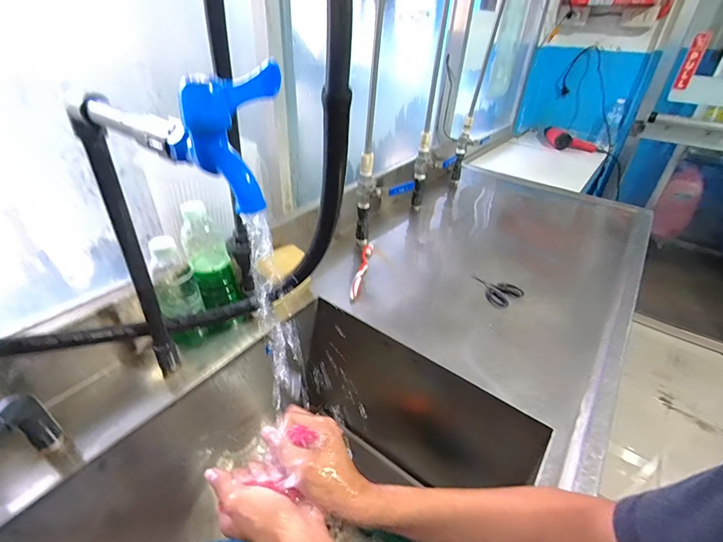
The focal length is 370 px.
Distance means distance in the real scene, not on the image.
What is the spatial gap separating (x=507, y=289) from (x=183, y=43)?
2.286 feet

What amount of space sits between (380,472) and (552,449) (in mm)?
391

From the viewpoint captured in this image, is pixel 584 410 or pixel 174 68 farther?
pixel 174 68

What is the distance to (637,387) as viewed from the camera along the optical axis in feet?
5.12

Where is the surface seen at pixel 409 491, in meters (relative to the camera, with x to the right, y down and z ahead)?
(0.048, 0.218, 0.364)

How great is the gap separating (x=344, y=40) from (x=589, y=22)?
1.87 metres

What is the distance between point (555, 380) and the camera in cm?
56.5

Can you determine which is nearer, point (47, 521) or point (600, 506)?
point (600, 506)

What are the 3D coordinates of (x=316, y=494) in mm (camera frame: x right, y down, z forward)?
(-44, 215, 355)

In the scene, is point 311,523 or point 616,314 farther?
point 616,314

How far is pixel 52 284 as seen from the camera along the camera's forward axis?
547 millimetres

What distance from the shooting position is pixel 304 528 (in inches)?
13.04

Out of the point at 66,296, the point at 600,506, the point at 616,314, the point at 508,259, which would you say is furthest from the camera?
the point at 508,259

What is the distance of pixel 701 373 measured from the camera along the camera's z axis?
1.60 metres

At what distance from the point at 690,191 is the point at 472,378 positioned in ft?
8.21

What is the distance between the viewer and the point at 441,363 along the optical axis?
22.37 inches

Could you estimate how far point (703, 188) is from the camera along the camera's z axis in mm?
2135

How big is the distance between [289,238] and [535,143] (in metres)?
1.48

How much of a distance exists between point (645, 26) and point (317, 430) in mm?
2066

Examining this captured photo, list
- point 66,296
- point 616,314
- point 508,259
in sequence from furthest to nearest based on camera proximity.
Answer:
point 508,259
point 616,314
point 66,296

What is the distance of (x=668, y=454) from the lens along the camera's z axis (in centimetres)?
149.6

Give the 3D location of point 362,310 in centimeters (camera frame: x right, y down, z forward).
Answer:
(0.1, 6.9, 64.7)

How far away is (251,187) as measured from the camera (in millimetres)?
249
